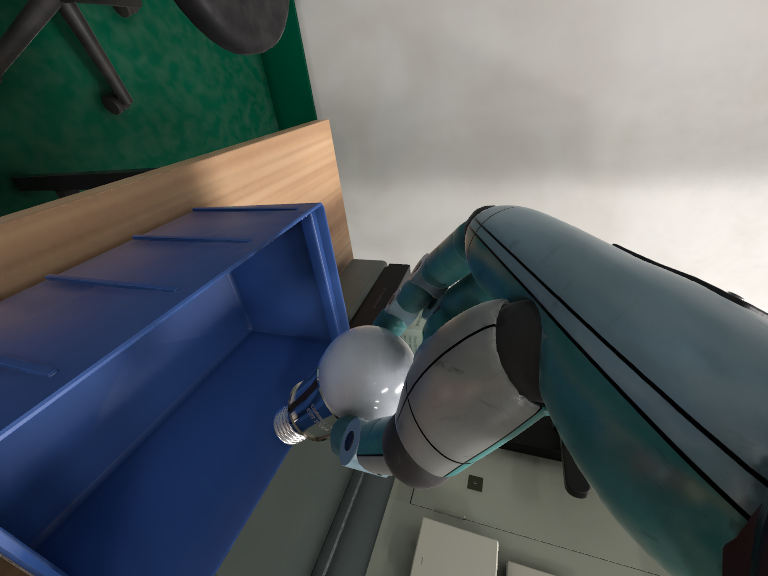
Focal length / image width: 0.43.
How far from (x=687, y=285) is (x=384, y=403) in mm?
135

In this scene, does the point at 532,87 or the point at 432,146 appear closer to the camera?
the point at 532,87

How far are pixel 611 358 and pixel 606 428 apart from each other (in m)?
0.01

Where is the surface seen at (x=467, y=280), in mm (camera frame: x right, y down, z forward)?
(42, -4, 173)

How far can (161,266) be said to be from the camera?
0.20m

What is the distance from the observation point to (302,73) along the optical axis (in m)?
1.41

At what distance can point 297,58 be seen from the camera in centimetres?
138.4

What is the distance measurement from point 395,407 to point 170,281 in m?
0.14

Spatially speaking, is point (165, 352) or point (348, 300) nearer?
point (165, 352)

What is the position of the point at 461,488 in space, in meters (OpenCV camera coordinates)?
(0.107, 0.276, 0.479)

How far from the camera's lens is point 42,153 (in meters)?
0.79

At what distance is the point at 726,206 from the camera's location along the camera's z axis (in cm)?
120.3

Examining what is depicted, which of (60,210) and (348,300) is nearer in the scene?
(60,210)

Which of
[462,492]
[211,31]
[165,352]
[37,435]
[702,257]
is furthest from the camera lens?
[702,257]

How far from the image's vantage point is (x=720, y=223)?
123.4cm

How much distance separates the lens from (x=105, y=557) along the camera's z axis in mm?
208

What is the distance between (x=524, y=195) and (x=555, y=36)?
0.52m

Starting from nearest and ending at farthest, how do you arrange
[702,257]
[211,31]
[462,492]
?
[462,492] < [211,31] < [702,257]

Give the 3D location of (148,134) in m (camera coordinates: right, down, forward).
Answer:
(-0.689, -0.449, 1.018)

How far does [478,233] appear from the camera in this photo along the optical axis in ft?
0.40

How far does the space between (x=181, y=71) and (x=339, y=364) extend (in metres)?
1.33

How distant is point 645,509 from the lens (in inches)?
2.15

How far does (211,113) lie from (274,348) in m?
1.20
